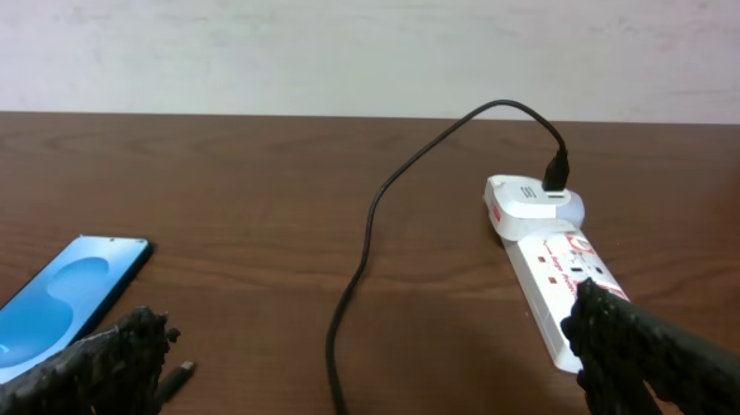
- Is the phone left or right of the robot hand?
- left
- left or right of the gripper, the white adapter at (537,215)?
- right
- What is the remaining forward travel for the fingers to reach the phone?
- ~6.1 inches
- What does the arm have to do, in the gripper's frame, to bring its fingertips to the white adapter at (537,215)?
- right: 5.9 inches / down: 3.5 inches / forward: 8.8 inches
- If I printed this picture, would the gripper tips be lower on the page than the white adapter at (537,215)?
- yes
